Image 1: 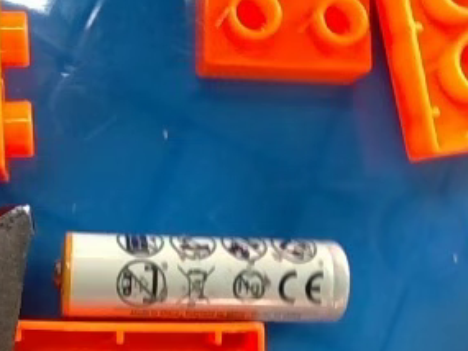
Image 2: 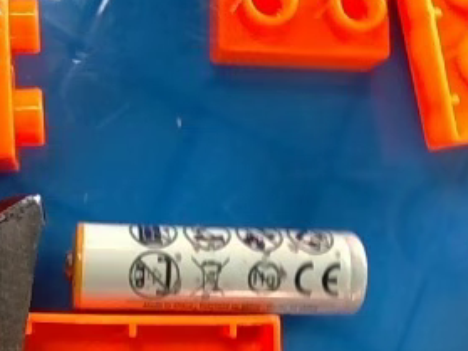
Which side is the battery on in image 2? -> Left.
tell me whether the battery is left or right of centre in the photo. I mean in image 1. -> Left.
